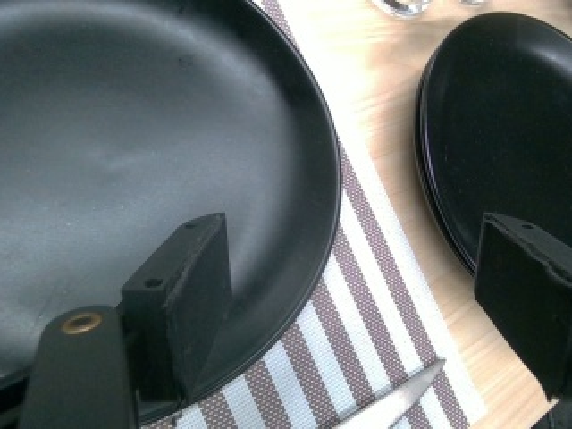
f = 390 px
Query: What's the range from the camera to the point at (113, 322)?
Result: Roughly 2.6in from the viewpoint.
Query: Length of the straight line joining the point at (386, 345) and the point at (258, 84)?
Result: 6.2in or so.
Query: Work out how far the point at (83, 158) is from the camera's viewpoint.
Result: Close to 7.0in.
Query: please estimate depth for the point at (422, 324)
Result: I'd say 8.6in.
Query: which one closer to camera, the point at (386, 345) or the point at (465, 115)?
Result: The point at (386, 345), it seems.
